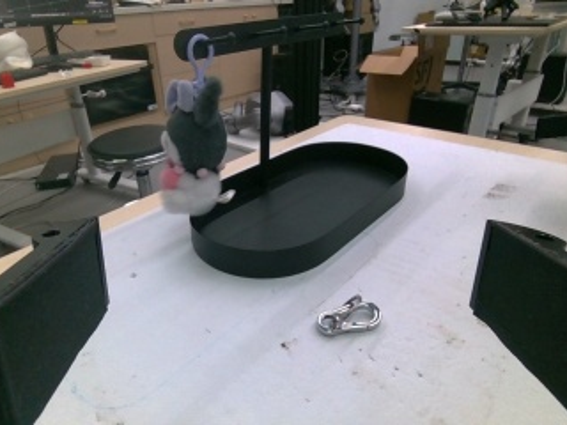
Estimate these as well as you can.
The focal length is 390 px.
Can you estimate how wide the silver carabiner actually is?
Roughly 2.3 cm.
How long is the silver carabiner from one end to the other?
Roughly 4.6 cm.
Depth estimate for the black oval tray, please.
Roughly 44.0 cm.
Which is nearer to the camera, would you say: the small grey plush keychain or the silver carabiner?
The silver carabiner.
